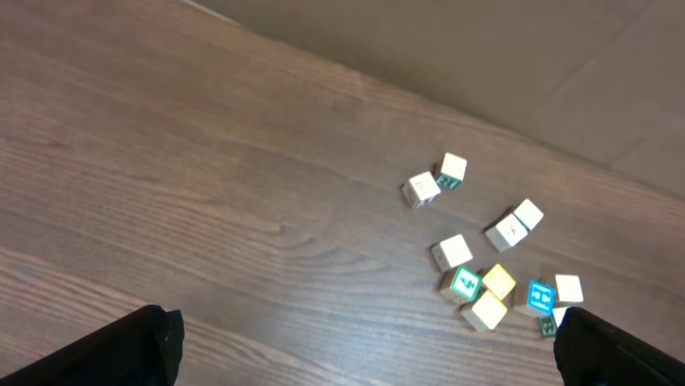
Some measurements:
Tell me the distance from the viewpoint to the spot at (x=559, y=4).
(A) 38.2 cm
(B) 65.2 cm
A
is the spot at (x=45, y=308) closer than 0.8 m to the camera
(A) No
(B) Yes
B
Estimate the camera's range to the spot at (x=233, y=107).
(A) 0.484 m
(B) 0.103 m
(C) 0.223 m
A
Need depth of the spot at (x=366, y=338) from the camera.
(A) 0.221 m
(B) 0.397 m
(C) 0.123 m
B
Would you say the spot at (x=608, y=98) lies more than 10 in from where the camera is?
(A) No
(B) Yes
B
